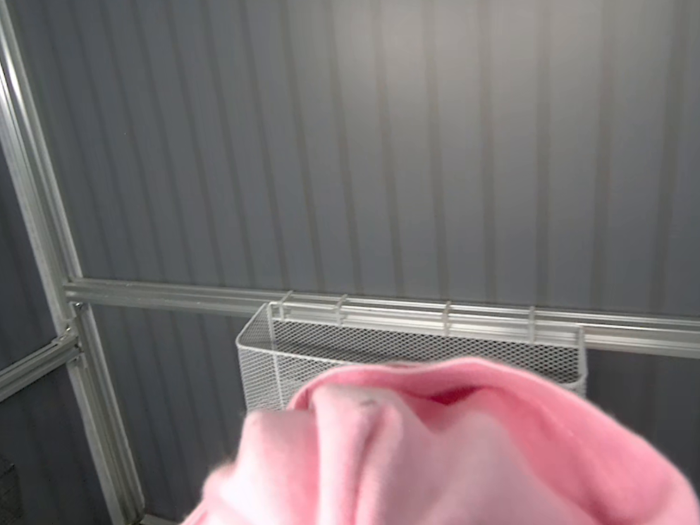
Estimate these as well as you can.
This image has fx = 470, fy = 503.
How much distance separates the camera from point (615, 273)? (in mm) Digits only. 508
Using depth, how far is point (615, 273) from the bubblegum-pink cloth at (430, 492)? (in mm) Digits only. 509
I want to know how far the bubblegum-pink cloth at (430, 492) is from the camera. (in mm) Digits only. 78
